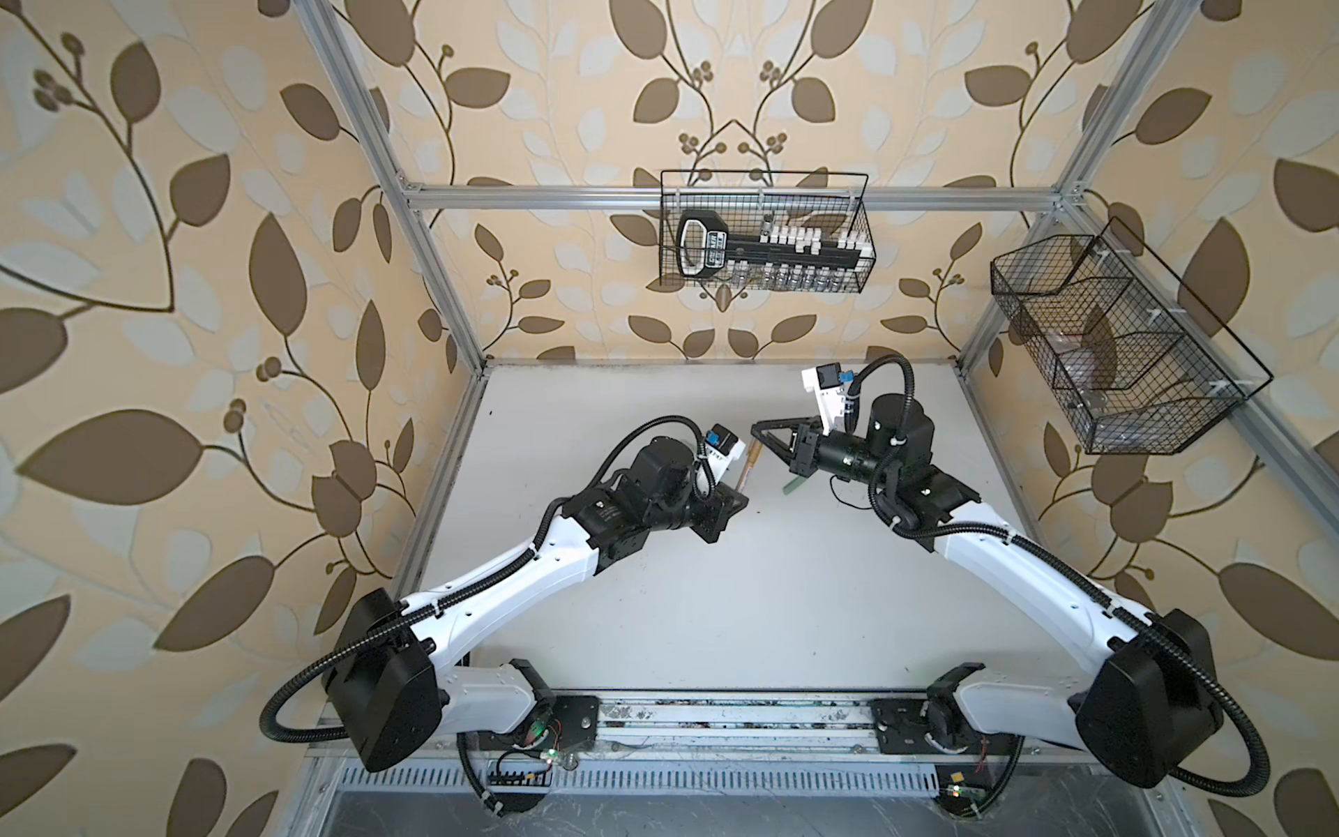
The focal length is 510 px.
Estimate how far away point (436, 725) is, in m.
0.45
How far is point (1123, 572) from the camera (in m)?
0.82
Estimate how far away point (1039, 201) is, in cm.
92.5
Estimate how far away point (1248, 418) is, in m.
0.60
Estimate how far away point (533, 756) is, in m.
0.72
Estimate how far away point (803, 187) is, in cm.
93.5
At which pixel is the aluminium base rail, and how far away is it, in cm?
(675, 743), 73.8 cm
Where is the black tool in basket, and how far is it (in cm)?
(705, 250), 85.4 cm
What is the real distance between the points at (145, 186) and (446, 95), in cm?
44.7
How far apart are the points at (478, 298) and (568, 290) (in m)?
0.21
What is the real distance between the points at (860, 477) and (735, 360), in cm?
65.5
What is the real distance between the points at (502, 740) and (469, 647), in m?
0.33
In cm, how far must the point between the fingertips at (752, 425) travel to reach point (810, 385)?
10.8
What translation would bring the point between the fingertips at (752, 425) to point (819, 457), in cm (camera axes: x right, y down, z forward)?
7.7, 4.0, -6.8
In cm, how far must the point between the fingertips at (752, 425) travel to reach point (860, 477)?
16.5
